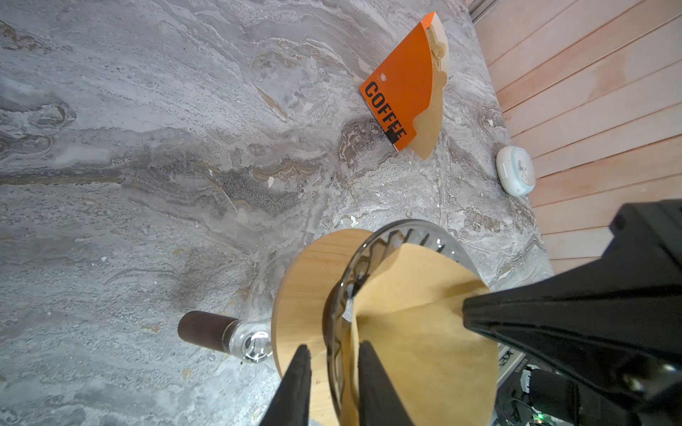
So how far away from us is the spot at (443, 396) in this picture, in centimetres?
12.9 centimetres.
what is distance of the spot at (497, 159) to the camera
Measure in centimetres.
53.0 centimetres.
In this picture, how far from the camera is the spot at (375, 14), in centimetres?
43.0 centimetres.
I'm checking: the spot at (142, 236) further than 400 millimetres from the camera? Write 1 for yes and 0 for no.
0
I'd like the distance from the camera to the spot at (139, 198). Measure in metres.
0.219 metres.
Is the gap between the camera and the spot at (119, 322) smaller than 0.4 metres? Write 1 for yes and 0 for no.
1
